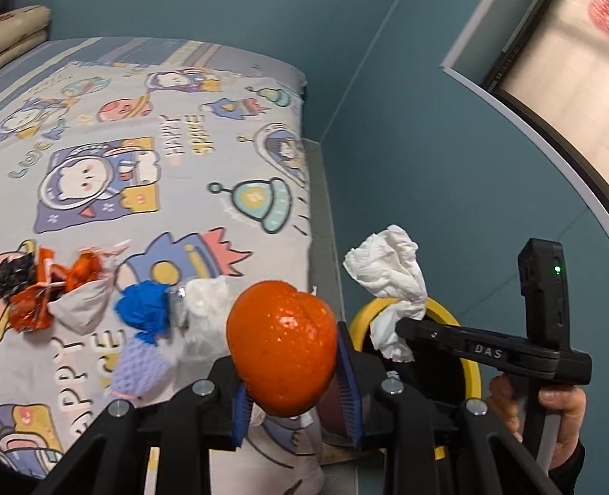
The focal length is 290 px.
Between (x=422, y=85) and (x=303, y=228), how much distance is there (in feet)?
2.394

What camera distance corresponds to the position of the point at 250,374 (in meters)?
0.078

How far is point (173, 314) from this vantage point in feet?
1.036

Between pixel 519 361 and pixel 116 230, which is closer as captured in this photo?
pixel 519 361

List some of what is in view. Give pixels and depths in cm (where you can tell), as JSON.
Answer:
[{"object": "blue glove", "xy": [143, 306], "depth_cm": 30.6}, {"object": "grey pouch", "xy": [83, 310], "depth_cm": 27.1}, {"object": "yellow-rimmed bin", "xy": [370, 315]}, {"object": "purple foam net", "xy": [138, 366]}, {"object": "orange foil wrapper", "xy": [46, 292]}, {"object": "wad", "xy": [389, 269], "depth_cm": 23.9}]

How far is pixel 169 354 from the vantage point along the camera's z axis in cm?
30.9

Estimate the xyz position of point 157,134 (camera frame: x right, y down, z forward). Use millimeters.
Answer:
(-338, -269, 566)

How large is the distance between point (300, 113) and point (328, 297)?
693mm

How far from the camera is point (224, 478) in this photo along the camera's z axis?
0.239m

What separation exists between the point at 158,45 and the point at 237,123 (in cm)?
96.6

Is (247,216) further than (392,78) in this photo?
No

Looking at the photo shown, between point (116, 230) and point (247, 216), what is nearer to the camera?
point (116, 230)

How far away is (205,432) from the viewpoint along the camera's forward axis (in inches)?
2.36

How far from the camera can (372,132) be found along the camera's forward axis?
3.715 feet

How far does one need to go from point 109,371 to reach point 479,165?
0.799 m

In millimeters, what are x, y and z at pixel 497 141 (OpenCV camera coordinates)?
(444, -251, 514)

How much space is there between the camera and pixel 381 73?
1144 mm

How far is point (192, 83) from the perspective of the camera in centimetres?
78.3
